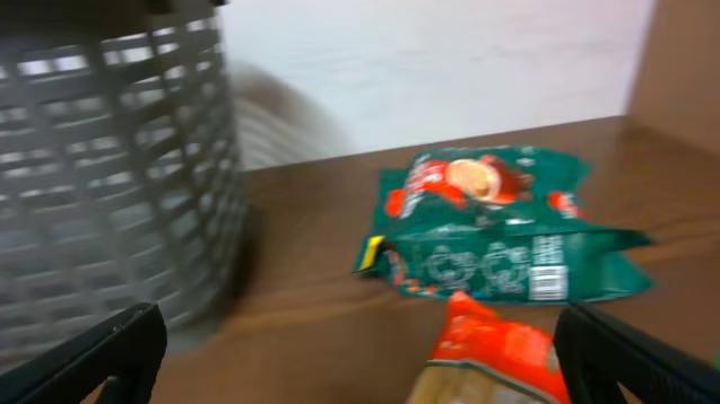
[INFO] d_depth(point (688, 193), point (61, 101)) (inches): 10.0
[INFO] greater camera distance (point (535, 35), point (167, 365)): point (535, 35)
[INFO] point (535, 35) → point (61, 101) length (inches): 24.2
